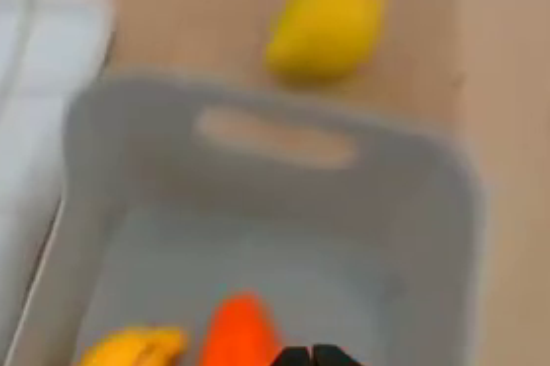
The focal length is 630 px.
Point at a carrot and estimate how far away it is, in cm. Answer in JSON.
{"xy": [239, 347], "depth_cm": 23.5}
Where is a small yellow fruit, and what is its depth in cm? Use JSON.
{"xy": [328, 30], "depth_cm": 28.9}
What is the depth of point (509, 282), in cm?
29.0
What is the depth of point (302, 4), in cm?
29.2
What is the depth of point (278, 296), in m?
0.275
